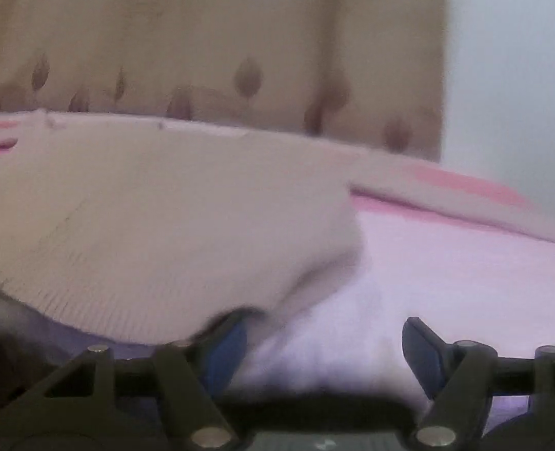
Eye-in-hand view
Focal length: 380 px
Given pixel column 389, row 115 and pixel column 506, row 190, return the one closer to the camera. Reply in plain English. Pixel column 506, row 190 is in front.
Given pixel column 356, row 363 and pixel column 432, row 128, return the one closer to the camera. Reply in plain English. Pixel column 356, row 363 is in front.
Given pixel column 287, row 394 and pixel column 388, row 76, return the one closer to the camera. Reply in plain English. Pixel column 287, row 394 is in front.
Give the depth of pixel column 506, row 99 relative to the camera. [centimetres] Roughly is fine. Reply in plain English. That's 68 cm.
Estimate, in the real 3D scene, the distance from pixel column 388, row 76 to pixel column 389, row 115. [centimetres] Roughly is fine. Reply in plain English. My estimate is 8 cm.
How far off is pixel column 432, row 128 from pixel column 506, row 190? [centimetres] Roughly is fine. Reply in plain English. Roughly 20 cm in a straight line.
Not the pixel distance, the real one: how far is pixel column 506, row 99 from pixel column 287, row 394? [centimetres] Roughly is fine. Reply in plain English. About 78 cm, straight-line.
